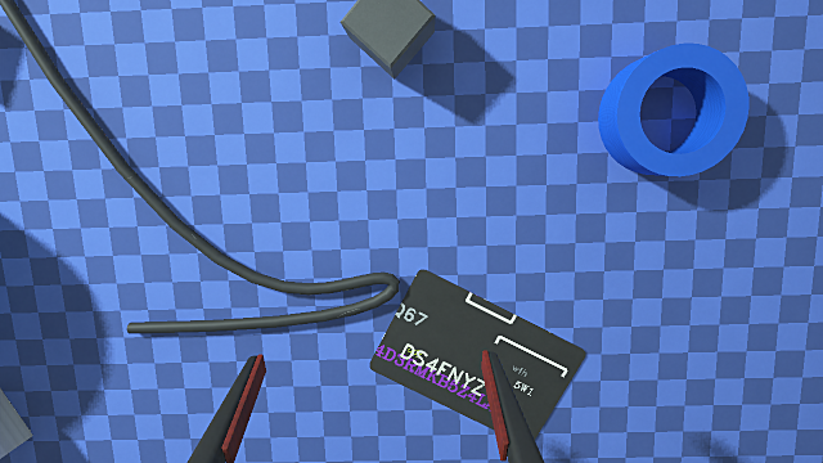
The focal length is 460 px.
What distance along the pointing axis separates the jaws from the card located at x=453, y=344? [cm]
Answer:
5.8 centimetres
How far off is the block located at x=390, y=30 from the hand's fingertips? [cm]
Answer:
11.5 centimetres
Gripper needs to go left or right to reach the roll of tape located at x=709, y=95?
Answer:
Right
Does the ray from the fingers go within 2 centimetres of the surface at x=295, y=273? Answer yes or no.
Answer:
No
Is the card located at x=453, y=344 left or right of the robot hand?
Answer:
Right
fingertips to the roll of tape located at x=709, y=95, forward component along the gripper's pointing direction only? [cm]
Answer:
8.1 centimetres
